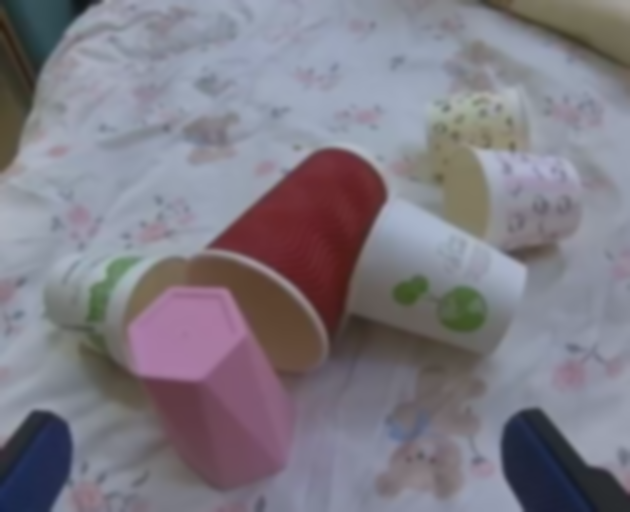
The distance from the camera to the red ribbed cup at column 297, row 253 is 253mm.
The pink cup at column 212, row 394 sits 196mm from the camera.
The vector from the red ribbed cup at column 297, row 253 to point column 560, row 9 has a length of 383mm.
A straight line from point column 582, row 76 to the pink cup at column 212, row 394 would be 408mm long.
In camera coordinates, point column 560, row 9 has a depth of 426mm.
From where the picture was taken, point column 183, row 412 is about 204mm away.
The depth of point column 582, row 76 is 403mm.
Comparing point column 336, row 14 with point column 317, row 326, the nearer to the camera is point column 317, row 326.
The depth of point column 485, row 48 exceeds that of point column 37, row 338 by 133mm.
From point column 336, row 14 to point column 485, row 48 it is 185mm.
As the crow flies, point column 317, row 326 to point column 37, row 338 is 206mm.
